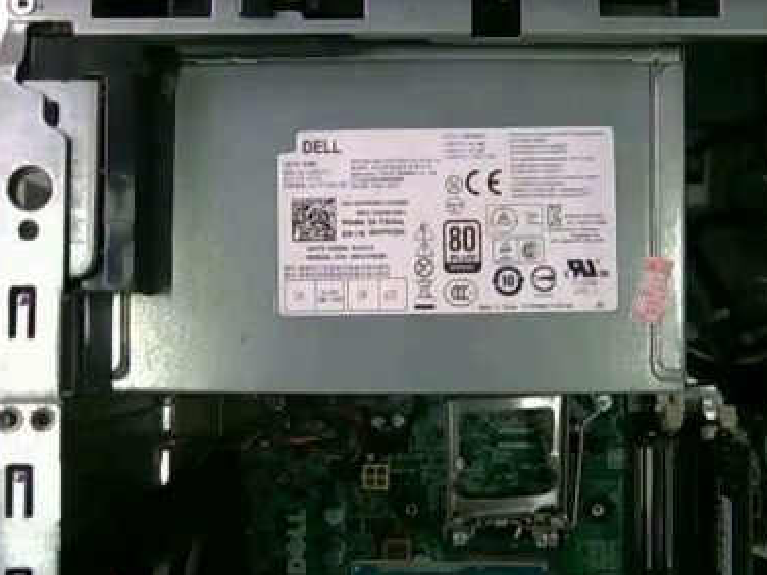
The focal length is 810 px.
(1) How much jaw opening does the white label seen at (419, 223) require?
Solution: 42 mm
